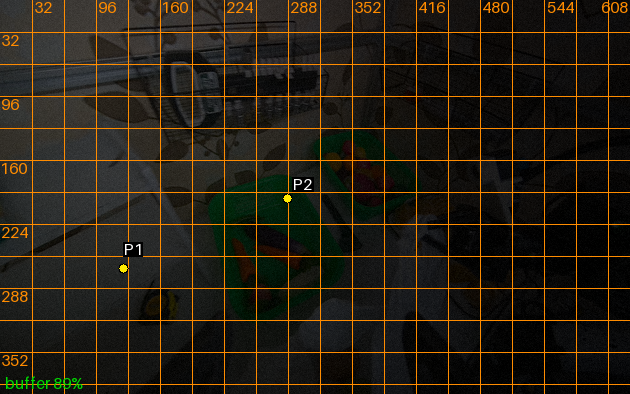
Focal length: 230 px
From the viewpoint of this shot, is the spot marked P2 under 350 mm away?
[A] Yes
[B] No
[B]
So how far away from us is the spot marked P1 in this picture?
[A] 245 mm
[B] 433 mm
[B]
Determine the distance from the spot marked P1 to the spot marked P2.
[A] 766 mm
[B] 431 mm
[B]
